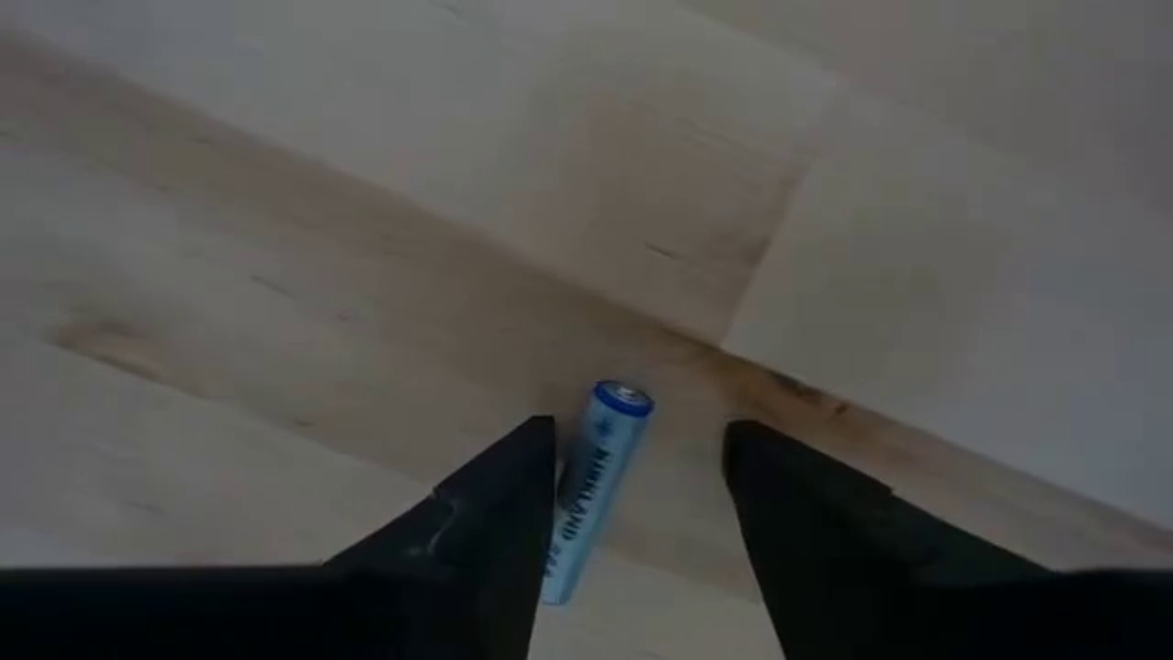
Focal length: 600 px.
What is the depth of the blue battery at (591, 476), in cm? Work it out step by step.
Physical span ≈ 3.6 cm
Opposite edges: (542, 601), (628, 385)
Span in the image = sqrt((628 - 542)^2 + (601 - 385)^2) = 232 px
Depth = focal length * physical span / span in the image = 600 * 3.6 / 232 = 9.3 cm
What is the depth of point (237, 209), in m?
0.093
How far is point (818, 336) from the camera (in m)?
0.094
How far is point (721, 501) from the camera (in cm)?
10.4
